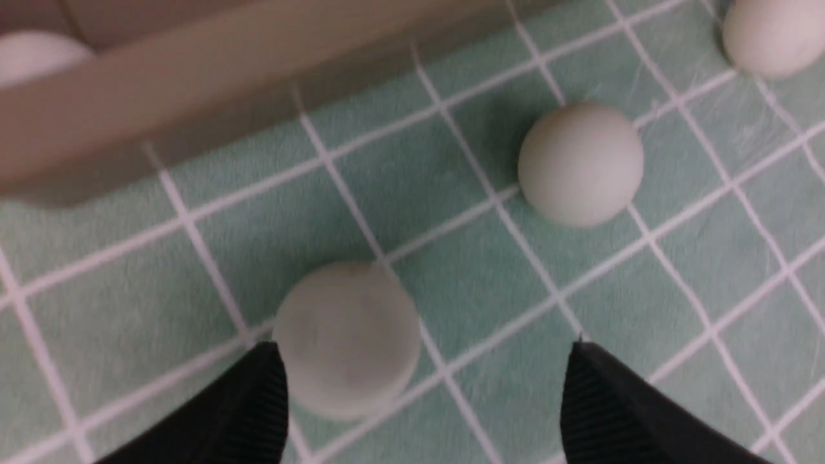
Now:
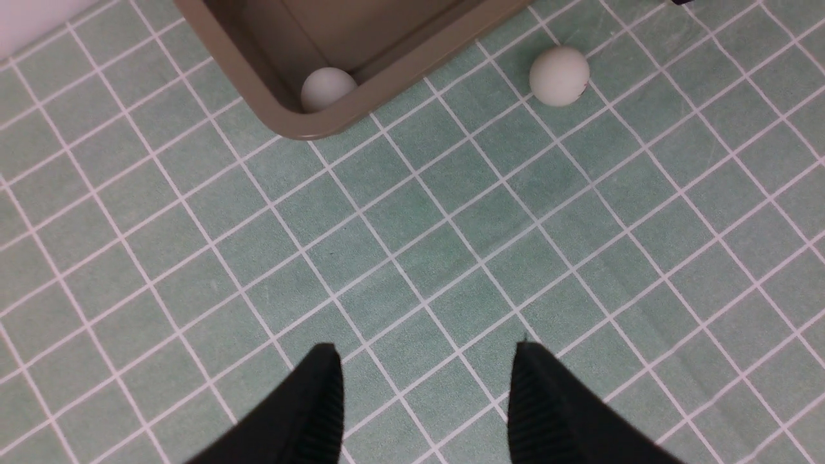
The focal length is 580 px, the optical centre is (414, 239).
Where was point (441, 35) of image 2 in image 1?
out of view
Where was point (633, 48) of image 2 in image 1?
[687, 137]
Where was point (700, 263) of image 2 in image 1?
out of view
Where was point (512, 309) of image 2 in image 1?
out of view
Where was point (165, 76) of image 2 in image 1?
out of view
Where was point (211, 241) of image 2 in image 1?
out of view
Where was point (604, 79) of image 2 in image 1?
[643, 186]
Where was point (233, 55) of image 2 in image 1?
out of view
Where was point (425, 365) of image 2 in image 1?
out of view
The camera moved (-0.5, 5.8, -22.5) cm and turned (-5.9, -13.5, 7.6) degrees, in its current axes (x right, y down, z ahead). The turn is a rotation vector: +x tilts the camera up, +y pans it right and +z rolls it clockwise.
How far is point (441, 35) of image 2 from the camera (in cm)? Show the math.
Same point in image 1: out of view, so can't triangulate
Depth by eye ≈ 32.1 cm
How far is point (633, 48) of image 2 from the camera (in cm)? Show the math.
Same point in image 1: (687, 137)
Lens distortion: small
Without the rotation = (687, 137) rotated by (5.9, 13.5, -7.6) degrees = (866, 0)
Disparity in x = 866 - 633 = 233 px
Pixels from centre = 866 - 414 = 452 px
Depth = (focal length · move right - pixels from centre · move ahead) / disparity = (580 · (-0.5) - 452 · (-22.5)) / 233 = (-290 - (-10170)) / 233 = 9880 / 233 = 42.4 cm
